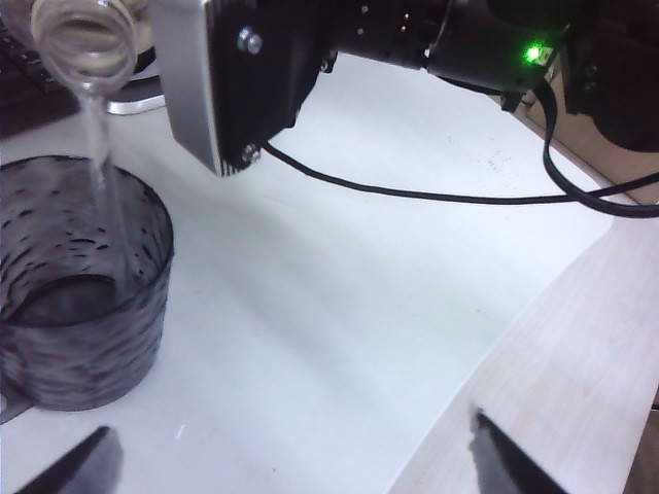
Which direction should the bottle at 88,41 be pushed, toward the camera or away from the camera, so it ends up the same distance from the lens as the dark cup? Away from the camera.
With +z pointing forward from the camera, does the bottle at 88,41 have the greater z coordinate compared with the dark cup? No.
